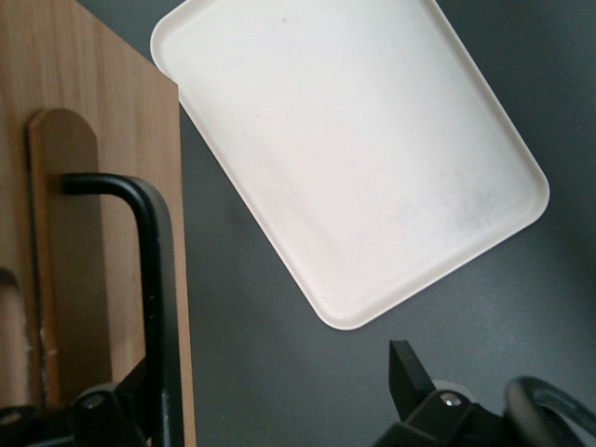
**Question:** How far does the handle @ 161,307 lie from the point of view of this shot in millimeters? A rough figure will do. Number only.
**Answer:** 112

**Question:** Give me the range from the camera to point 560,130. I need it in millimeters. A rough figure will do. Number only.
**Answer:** 357

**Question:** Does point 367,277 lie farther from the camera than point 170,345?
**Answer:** Yes

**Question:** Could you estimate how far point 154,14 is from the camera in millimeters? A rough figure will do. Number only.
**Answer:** 376

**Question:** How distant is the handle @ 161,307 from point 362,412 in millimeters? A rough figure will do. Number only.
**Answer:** 356

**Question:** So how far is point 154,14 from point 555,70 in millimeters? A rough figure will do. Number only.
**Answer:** 415

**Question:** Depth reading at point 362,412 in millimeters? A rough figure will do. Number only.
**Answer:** 397

